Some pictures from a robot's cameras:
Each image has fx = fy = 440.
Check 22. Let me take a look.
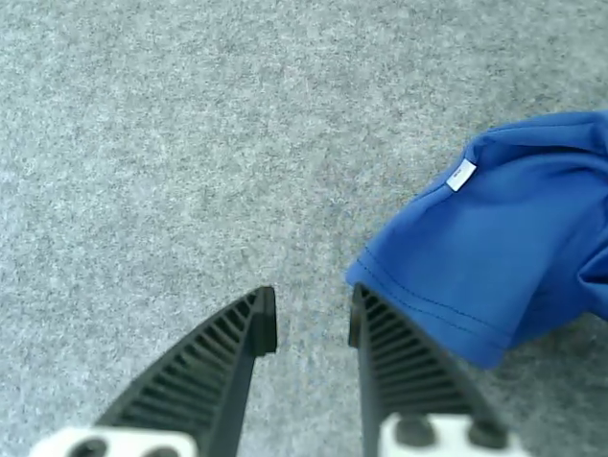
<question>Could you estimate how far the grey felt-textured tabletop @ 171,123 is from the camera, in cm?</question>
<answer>23.8 cm</answer>
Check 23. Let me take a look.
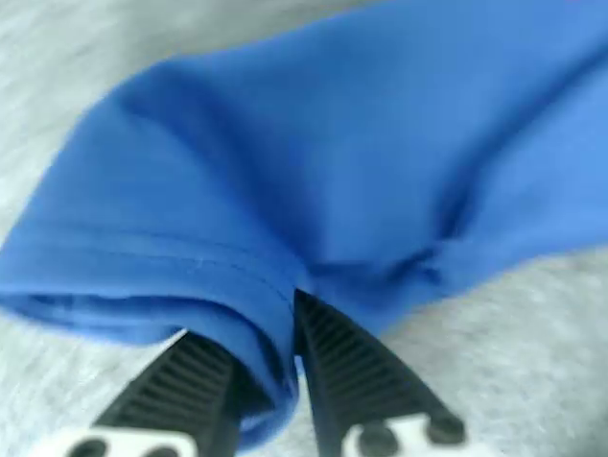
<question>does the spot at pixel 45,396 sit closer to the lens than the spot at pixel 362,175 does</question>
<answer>No</answer>
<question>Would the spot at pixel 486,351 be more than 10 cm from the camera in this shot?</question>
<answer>Yes</answer>
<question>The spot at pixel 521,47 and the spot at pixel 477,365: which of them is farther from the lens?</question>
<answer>The spot at pixel 477,365</answer>
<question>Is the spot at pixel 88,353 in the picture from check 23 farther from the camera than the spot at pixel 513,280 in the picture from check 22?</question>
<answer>Yes</answer>
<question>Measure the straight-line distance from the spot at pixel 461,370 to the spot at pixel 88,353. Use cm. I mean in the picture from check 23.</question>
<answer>19.7 cm</answer>
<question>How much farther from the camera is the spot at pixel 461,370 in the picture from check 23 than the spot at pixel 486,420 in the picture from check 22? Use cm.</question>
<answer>15.7 cm</answer>
